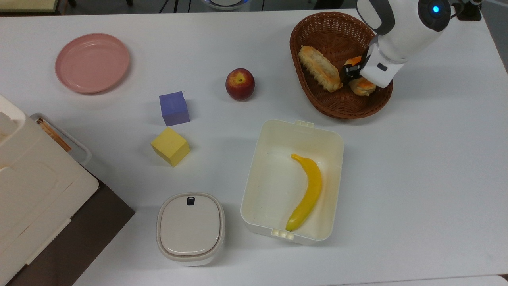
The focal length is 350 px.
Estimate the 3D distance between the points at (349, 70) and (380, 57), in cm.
11.6
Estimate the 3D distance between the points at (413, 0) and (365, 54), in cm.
20.3
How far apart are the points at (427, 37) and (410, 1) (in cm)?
7.1
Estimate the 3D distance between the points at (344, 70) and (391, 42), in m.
0.18
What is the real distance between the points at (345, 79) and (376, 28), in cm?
21.1
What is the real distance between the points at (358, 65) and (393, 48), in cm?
14.6
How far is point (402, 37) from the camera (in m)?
0.66
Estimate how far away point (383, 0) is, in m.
0.65
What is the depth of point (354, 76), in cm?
89.2
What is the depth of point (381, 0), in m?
0.66
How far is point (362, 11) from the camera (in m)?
0.70
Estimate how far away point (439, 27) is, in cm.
62.2
